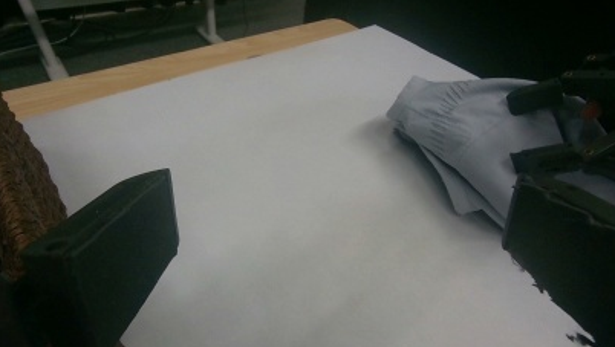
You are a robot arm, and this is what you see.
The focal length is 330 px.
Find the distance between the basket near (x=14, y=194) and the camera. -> 13.2 centimetres
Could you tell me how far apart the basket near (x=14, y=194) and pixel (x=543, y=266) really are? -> 18.0 centimetres
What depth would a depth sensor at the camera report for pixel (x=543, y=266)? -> 7.4 centimetres
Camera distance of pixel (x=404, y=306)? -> 24.4 centimetres
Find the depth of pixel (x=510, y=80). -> 30.9 centimetres
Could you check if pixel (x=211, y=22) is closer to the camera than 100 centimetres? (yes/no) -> no
